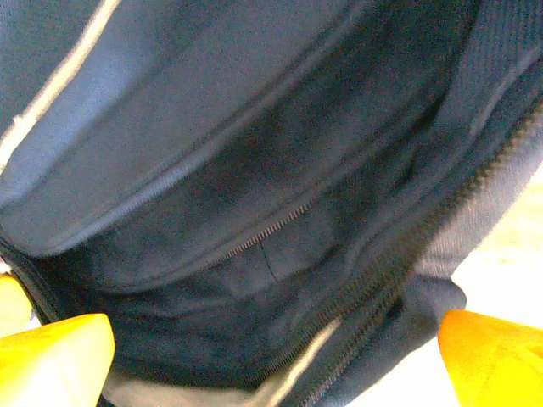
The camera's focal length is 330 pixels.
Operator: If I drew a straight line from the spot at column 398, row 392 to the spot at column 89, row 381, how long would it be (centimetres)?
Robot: 15.0
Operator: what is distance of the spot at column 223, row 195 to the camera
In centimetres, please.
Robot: 14.7
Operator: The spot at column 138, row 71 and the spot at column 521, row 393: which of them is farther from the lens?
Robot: spot at column 138, row 71
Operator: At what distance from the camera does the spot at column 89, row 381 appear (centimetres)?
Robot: 8.4
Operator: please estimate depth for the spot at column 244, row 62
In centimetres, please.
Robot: 12.2
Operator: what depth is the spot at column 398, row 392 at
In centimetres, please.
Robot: 16.9
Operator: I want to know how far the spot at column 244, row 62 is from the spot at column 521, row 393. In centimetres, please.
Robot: 12.2
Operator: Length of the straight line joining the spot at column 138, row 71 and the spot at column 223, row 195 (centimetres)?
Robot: 6.3
